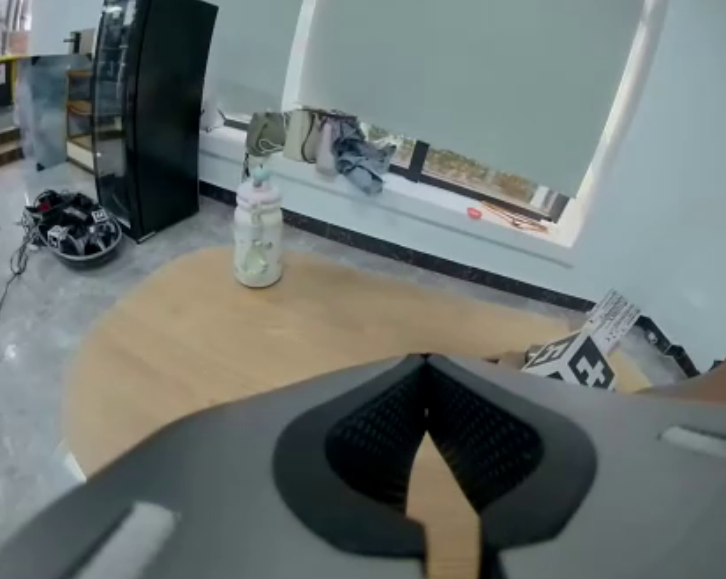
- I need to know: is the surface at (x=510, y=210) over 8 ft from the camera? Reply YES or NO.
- NO
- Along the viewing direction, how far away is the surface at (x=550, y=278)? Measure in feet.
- Maybe 4.2 ft.
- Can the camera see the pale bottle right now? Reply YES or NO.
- YES
